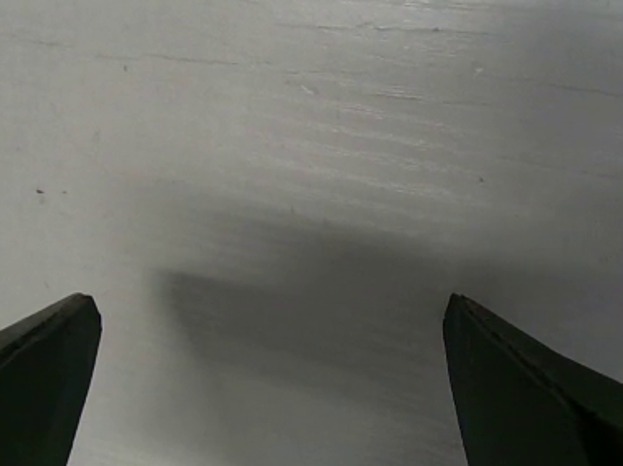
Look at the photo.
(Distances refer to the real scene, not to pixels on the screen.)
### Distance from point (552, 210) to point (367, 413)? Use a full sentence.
Taking depth into account, point (367, 413) and point (552, 210) are 2.7 in apart.

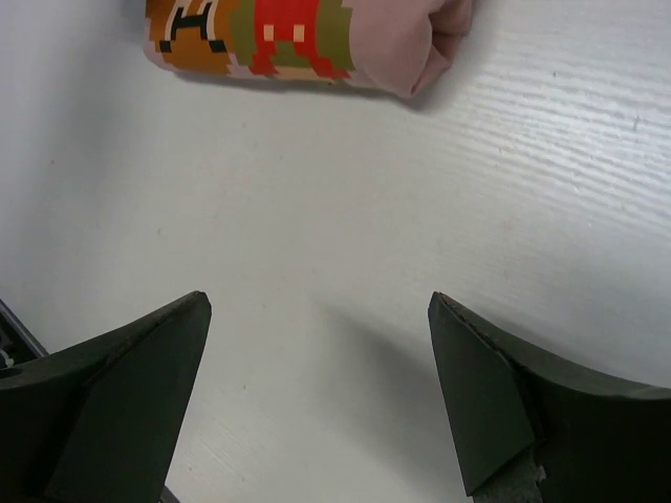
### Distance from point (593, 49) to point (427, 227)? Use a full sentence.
Taking depth into account, point (427, 227) and point (593, 49) are 4.0 in apart.

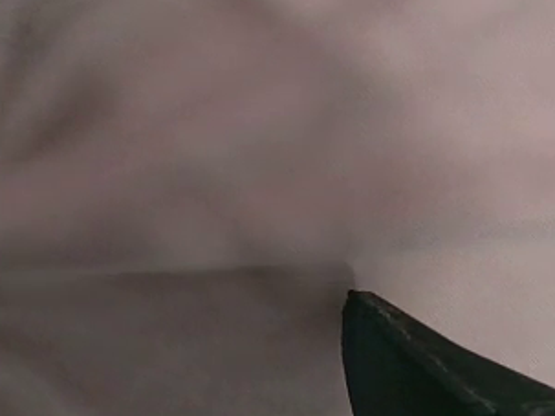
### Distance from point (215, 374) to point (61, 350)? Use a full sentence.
Taking depth into account, point (61, 350) and point (215, 374) are 1.4 in apart.

